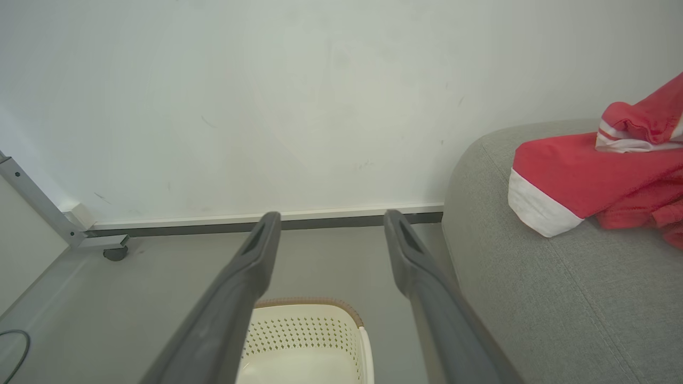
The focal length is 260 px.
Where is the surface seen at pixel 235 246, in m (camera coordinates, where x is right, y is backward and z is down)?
(-0.334, -0.815, 0.104)

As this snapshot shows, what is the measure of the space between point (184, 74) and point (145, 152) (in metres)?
0.268

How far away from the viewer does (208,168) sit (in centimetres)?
71.9

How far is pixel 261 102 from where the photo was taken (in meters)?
0.599

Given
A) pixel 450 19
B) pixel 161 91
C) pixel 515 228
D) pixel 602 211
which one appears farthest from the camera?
pixel 161 91

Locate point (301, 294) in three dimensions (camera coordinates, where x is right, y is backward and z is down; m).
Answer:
(-0.100, -0.653, 0.204)

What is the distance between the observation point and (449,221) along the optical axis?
0.558m

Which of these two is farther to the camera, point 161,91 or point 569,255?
point 161,91

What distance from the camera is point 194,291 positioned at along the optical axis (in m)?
0.698

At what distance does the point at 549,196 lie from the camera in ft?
0.921

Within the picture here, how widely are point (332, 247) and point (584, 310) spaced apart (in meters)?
0.586

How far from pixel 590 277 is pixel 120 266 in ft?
3.626

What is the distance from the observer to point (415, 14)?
477 millimetres

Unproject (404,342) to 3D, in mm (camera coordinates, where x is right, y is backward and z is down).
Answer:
(129, -533, 267)

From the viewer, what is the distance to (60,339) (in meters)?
0.637

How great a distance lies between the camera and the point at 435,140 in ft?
2.041

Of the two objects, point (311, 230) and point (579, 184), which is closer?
point (579, 184)

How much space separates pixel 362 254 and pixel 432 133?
1.178ft

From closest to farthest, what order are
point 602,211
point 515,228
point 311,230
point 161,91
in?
point 602,211 < point 515,228 < point 161,91 < point 311,230

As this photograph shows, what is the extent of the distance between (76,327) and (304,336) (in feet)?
2.123

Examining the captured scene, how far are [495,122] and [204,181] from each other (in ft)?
2.528

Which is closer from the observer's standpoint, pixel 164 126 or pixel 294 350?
pixel 294 350

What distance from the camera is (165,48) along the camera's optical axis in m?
0.542
